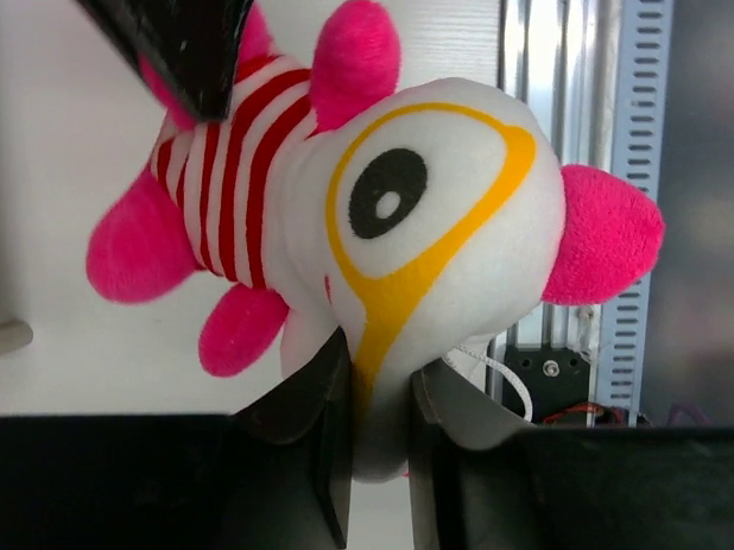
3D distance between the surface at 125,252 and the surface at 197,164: 3.8 cm
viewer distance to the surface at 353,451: 11.6 cm
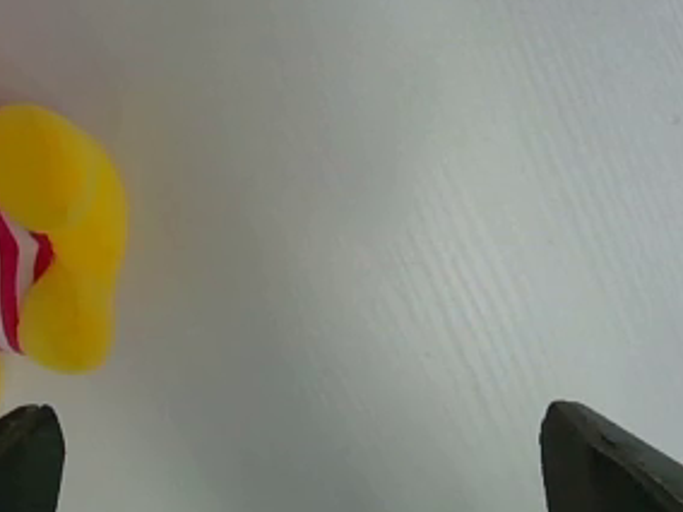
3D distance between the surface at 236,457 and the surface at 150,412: 4.1 cm
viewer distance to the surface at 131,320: 37.6 cm
